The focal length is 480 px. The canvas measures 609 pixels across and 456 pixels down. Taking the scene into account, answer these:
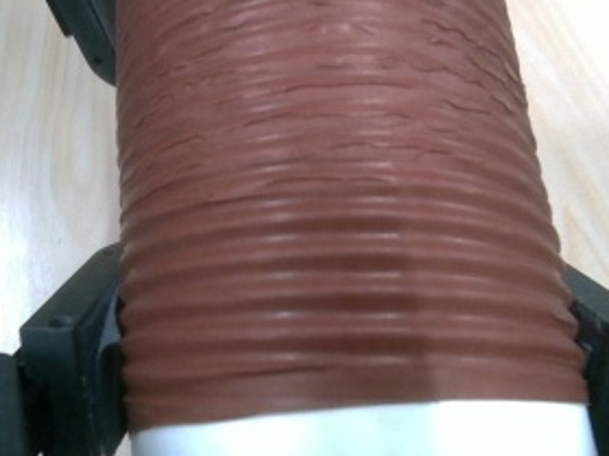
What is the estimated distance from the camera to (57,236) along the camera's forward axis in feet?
0.602

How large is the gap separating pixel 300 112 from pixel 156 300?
0.031 metres

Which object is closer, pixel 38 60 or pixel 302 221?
pixel 302 221

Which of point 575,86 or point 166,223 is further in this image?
point 575,86

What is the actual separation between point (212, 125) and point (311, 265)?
23 mm

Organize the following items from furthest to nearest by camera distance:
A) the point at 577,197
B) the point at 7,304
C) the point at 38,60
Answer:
1. the point at 38,60
2. the point at 577,197
3. the point at 7,304

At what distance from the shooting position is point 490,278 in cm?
6.1

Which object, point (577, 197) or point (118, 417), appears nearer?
point (118, 417)

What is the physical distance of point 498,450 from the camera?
0.054 m

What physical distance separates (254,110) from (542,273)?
45 mm

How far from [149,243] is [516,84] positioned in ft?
0.202

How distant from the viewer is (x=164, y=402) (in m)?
0.058

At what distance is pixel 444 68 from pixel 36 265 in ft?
0.559

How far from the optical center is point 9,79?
0.721 feet

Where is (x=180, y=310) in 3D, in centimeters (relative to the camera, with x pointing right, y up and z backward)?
(-1.6, -1.1, -5.9)

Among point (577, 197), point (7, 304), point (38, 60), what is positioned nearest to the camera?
point (7, 304)

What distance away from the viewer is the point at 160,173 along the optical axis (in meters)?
0.065

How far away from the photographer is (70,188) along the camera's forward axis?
19.4 cm

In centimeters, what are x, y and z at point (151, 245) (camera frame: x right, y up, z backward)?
(-2.1, -0.2, -6.4)

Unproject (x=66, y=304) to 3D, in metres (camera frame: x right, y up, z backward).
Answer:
(-0.035, -0.011, -0.068)

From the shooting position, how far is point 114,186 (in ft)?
0.641

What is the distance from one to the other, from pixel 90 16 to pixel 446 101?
9.9 cm

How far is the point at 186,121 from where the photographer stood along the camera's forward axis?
64mm
